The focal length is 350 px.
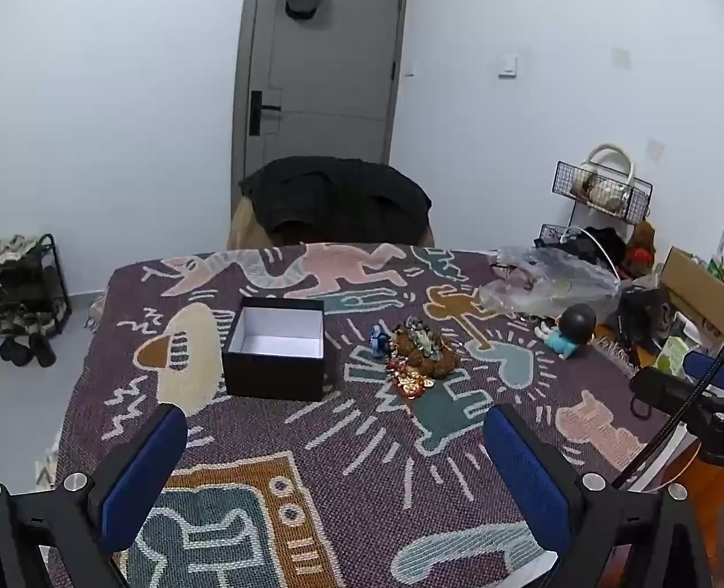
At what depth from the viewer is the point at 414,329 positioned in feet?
1.521

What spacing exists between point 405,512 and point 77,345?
70.19 inches

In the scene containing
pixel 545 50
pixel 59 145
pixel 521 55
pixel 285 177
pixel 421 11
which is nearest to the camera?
pixel 285 177

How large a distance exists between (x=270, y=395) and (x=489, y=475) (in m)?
0.241

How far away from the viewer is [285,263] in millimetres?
627

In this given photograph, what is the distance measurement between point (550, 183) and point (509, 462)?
1187mm

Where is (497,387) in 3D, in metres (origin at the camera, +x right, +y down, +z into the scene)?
(0.176, 0.119, 0.420)

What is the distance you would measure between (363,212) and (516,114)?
771 mm

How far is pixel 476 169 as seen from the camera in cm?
134.5

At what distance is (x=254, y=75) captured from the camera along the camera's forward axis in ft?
4.710

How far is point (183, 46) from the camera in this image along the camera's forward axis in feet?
3.983

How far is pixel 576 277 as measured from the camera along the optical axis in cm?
57.6

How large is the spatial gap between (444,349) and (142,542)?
40.8 cm

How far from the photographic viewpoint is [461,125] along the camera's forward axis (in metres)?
1.381

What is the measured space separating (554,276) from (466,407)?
1.236 feet

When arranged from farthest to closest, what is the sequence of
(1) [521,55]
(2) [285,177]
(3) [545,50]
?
1. (1) [521,55]
2. (3) [545,50]
3. (2) [285,177]

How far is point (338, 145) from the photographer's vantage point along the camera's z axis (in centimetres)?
181.4

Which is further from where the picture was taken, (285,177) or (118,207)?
(118,207)

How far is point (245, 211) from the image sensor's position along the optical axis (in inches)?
31.28

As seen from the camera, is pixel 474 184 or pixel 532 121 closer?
pixel 532 121

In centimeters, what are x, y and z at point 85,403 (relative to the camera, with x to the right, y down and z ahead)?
(-28.8, 11.5, 27.3)

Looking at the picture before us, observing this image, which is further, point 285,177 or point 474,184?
point 474,184

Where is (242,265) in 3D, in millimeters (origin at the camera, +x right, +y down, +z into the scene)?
(-212, -51, 599)
